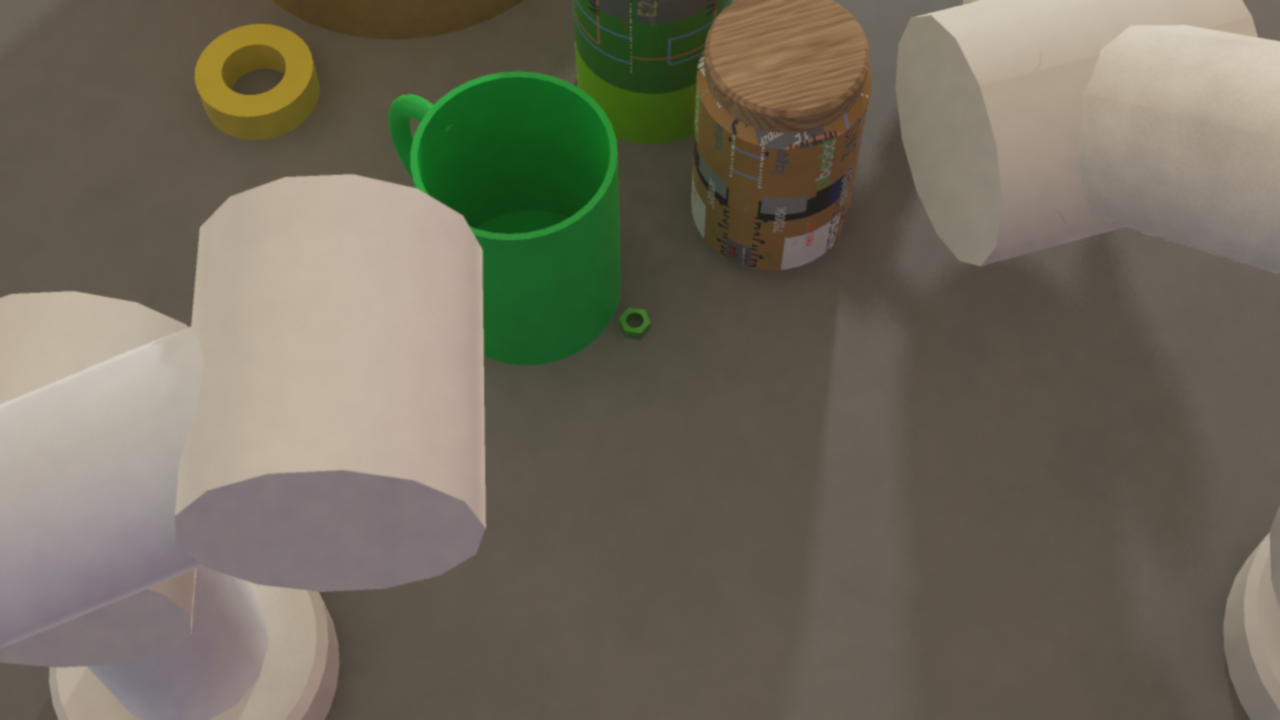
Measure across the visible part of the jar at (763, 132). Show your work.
Real size ~ 7.2 cm
Edge pixels: (694, 130), (861, 137)
Size in pixels = sqrt((861 - 694)**2 + (137 - 130)**2) = 167 px
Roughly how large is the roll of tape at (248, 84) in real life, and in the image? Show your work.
Real size ~ 5.7 cm
Edge pixels: (202, 100), (313, 63)
Size in pixels = sqrt((313 - 202)**2 + (100 - 63)**2) = 117 px
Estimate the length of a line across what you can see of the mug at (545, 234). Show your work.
Real size ~ 13.1 cm
Edge pixels: (478, 78), (591, 341)
Size in pixels = sqrt((591 - 478)**2 + (341 - 78)**2) = 286 px
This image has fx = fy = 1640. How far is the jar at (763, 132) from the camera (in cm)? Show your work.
Depth = focal length * real size / size in pixels = 1640 * 7.2 / 167 = 70.7 cm
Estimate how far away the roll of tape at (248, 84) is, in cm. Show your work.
Depth = focal length * real size / size in pixels = 1640 * 5.7 / 117 = 79.9 cm
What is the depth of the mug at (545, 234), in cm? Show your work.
Depth = focal length * real size / size in pixels = 1640 * 13.1 / 286 = 75.1 cm
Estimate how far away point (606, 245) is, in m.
0.71
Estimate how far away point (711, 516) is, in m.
0.72
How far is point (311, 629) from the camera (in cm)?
65.8
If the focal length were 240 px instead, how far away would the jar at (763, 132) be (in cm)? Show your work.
Depth = focal length * real size / size in pixels = 240 * 7.2 / 167 = 10.3 cm
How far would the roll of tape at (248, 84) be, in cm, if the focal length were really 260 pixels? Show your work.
Depth = focal length * real size / size in pixels = 260 * 5.7 / 117 = 12.7 cm
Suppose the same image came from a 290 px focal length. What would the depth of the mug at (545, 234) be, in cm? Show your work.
Depth = focal length * real size / size in pixels = 290 * 13.1 / 286 = 13.3 cm
